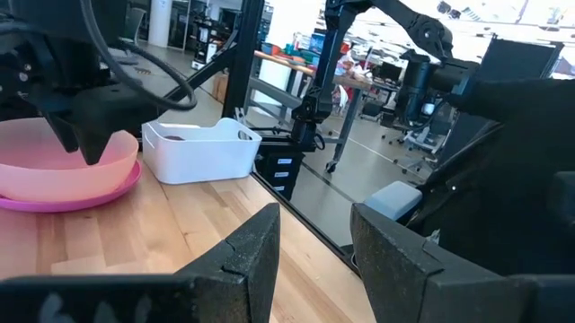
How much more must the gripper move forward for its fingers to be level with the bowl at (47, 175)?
19.5cm
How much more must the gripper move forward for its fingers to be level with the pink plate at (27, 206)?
18.4cm
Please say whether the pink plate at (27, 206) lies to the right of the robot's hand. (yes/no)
no
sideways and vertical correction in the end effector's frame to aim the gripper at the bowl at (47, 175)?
left by 27.7cm, then down by 6.4cm
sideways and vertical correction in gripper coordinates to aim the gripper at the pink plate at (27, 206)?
left by 29.9cm, then down by 9.7cm
